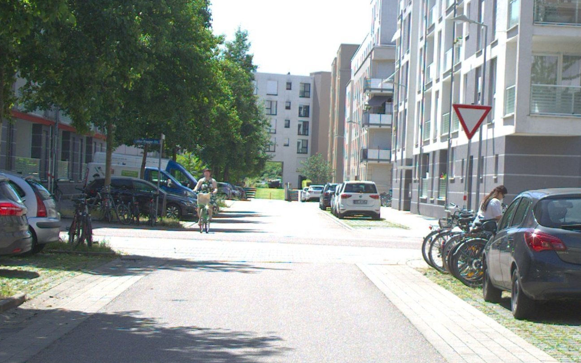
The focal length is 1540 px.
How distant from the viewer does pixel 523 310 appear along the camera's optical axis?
59.6 ft

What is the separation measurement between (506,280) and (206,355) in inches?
283

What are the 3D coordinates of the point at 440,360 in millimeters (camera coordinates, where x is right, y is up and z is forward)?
(1263, -1500, 12950)

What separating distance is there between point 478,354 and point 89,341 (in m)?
3.52

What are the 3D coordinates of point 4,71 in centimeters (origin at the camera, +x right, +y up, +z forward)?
(-542, 207, 2923)

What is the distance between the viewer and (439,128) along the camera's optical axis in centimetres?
7791

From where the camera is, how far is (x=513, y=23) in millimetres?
51542

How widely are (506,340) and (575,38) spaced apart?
36.4 meters

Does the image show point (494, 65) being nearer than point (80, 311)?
No

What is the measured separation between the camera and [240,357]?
42.8 ft

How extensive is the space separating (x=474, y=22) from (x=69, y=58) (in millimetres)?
37302

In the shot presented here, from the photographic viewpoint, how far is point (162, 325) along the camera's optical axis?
51.3 feet

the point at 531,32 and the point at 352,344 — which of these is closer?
the point at 352,344

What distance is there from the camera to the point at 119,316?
54.6ft

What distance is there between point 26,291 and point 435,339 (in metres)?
5.79

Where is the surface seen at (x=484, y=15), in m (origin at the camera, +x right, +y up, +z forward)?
(7.50, 6.36, 59.40)

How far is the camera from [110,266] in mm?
25284

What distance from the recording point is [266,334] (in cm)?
1493

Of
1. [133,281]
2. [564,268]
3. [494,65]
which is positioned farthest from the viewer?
[494,65]

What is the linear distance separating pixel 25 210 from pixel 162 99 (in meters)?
28.3

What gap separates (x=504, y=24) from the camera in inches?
2128

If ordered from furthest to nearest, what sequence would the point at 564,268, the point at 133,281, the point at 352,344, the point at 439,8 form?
the point at 439,8 > the point at 133,281 > the point at 564,268 > the point at 352,344

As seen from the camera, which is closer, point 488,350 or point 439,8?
point 488,350
